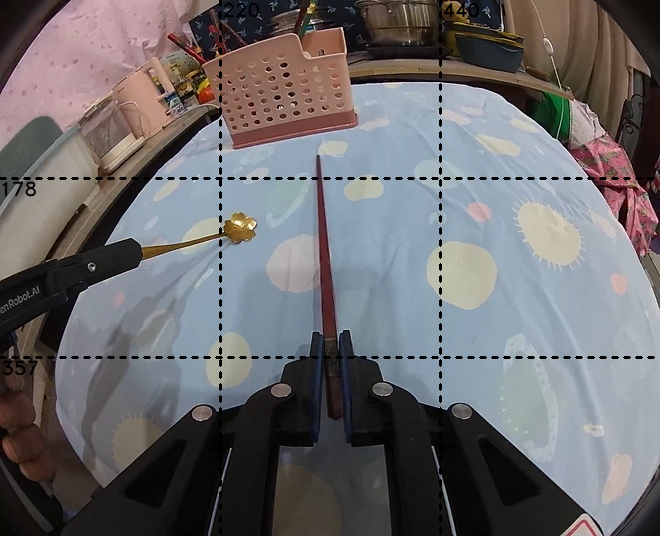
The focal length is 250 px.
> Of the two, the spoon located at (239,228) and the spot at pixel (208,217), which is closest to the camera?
spoon located at (239,228)
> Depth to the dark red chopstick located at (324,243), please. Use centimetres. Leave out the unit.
17.2
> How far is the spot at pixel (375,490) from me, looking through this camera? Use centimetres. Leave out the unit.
8.6
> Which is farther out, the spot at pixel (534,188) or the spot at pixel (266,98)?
spot at pixel (266,98)
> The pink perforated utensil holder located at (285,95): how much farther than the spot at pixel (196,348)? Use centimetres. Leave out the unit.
10.9
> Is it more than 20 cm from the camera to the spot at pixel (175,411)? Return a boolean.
false
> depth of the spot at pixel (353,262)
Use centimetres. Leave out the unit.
16.2
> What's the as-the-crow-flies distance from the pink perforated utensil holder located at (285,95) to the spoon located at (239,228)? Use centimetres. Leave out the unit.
20.1
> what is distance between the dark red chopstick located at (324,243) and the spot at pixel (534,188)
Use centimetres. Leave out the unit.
19.9
